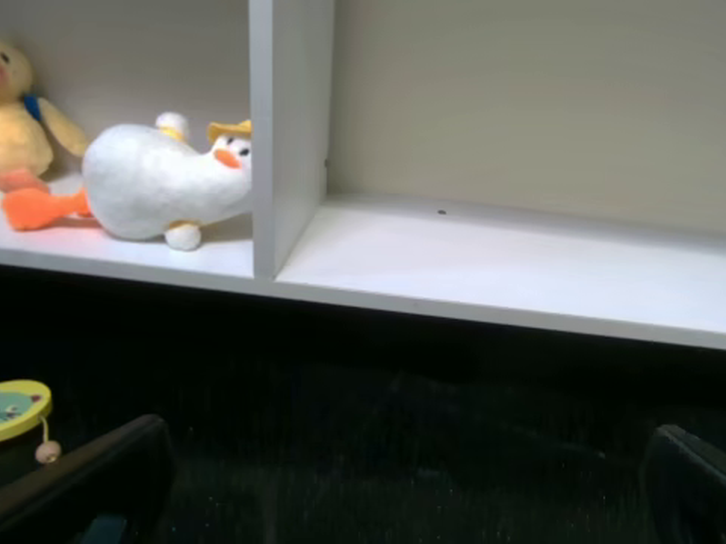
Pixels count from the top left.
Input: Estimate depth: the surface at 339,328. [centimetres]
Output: In this image, the depth of the surface at 339,328 is roughly 43.5 centimetres.
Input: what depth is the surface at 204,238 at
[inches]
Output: The surface at 204,238 has a depth from the camera of 14.1 inches.
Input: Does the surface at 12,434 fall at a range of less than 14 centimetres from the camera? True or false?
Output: False.
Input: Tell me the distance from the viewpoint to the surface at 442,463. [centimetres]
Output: The camera sees the surface at 442,463 at a depth of 30.2 centimetres.
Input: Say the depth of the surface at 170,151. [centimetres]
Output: The depth of the surface at 170,151 is 33.0 centimetres.
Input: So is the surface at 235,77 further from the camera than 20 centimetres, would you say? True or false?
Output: True.
